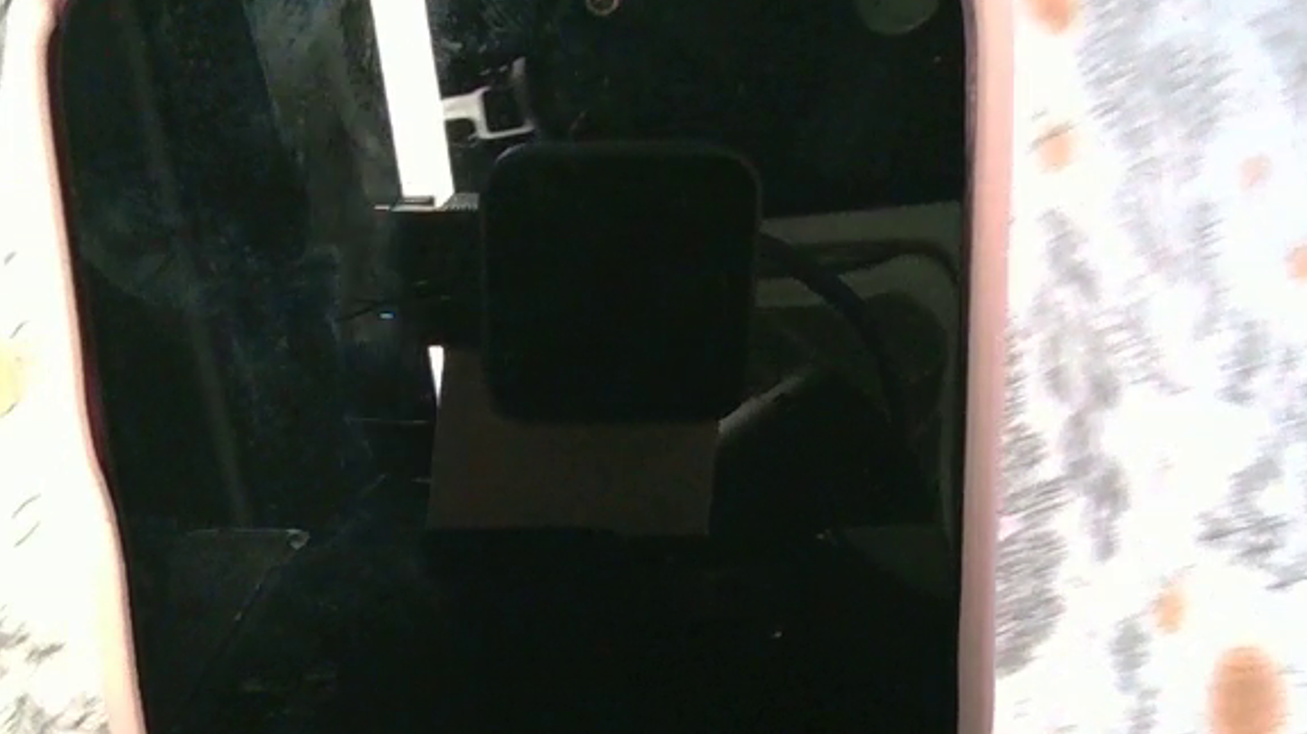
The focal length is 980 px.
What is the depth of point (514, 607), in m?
0.077
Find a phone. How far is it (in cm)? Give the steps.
Position in the image: (458, 157)
Edges: (103, 474), (994, 474)
Size in the image = 994 - 103 = 891 px
Physical size ≈ 7.0 cm
Distance from the camera = focal length * physical size / size in the image = 980 * 7.0 / 891 = 7.7 cm
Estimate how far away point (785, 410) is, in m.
0.074
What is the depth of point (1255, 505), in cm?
32.1
